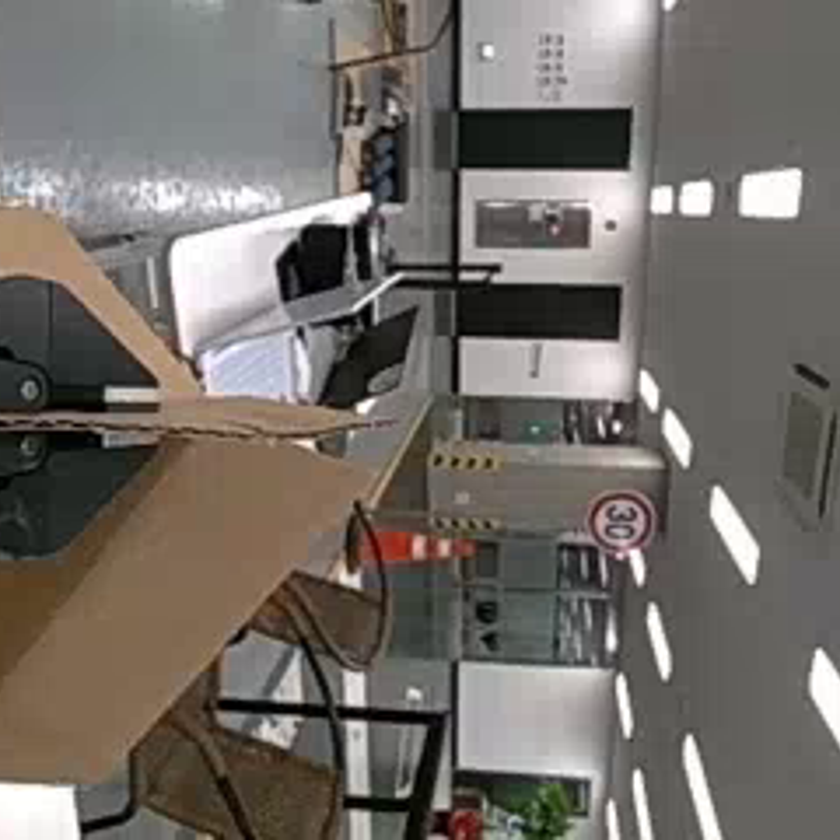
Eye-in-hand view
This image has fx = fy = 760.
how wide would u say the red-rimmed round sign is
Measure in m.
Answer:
0.46 metres
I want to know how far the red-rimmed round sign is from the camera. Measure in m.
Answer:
5.28 metres
